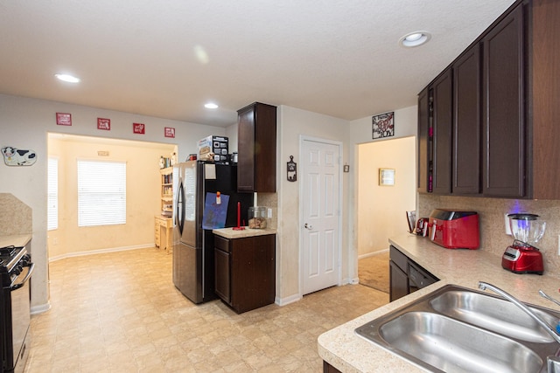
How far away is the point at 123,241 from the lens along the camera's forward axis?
19.8ft

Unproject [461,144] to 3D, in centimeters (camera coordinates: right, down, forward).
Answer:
(128, -30, 191)

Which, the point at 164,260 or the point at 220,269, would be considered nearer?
the point at 220,269

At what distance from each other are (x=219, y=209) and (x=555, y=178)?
2.99m

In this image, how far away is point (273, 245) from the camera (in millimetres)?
3326

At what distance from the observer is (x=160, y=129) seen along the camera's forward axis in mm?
3932

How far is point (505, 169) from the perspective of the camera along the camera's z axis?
147 centimetres

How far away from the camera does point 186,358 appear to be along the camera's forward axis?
227cm

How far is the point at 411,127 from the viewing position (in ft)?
10.8

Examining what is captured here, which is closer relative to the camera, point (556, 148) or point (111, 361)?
point (556, 148)

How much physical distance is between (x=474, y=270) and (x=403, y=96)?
1913 millimetres

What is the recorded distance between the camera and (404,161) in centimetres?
605

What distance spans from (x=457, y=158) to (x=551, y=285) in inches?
36.0

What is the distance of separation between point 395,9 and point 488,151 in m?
0.99

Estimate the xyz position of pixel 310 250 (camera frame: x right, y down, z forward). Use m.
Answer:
(0.40, 0.85, 3.62)

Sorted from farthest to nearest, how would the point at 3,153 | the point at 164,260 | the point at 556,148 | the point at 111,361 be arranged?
1. the point at 164,260
2. the point at 3,153
3. the point at 111,361
4. the point at 556,148

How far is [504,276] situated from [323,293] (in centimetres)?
234

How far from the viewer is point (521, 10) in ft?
4.47

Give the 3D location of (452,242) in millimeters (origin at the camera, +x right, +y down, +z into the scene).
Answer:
(1482, 480, 2330)

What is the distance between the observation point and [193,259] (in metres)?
3.34

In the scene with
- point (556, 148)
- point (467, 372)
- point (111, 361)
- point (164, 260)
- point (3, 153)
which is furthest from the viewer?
point (164, 260)

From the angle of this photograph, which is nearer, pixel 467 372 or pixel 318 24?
pixel 467 372

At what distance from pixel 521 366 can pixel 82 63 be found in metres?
3.19
